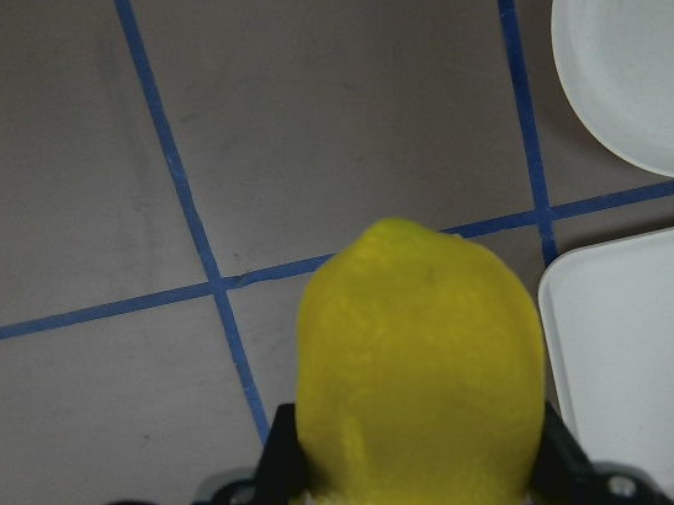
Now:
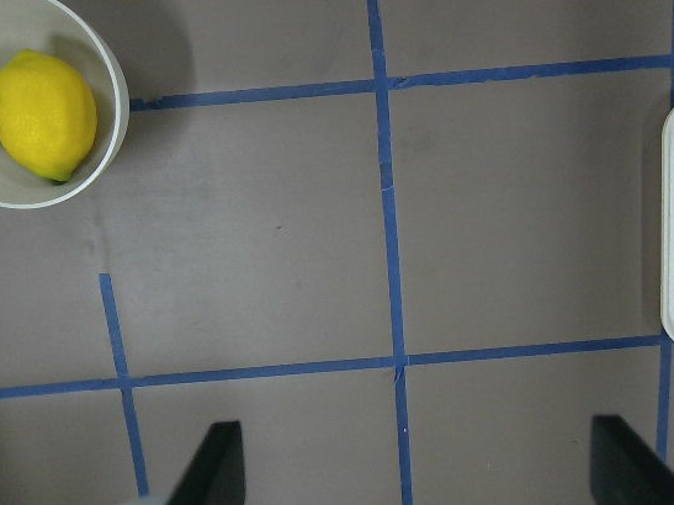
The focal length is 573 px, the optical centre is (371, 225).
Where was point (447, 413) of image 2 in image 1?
out of view
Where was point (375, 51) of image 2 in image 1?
[202, 254]
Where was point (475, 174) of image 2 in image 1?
hidden
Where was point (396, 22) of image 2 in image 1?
[218, 222]
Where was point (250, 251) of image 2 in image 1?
[122, 463]
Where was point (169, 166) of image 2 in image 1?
[21, 393]
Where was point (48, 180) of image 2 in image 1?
out of view
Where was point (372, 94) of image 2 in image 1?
[210, 297]
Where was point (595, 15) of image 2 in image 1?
[438, 182]
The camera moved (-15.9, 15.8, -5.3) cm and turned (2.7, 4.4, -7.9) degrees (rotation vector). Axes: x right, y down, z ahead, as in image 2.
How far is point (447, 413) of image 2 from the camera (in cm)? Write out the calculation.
Same point in image 1: out of view, so can't triangulate
Estimated depth ~ 52.2 cm
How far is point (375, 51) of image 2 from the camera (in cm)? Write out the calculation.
Same point in image 1: (202, 254)
Lens distortion: small
Corrected for the turn = (202, 254) rotated by (-2.7, -4.4, 7.9) degrees = (148, 255)
Shift in x = 148 - 375 = -227 px
Pixels from centre = 148 - 371 = -223 px
Depth = (focal length * move right - pixels from centre * move ahead) / shift = (573 * (-15.9) - (-223) * (-5.3)) / (-227) = (-9110.7 - 1181.9) / (-227) = -10292.6 / (-227) = 45.3 cm
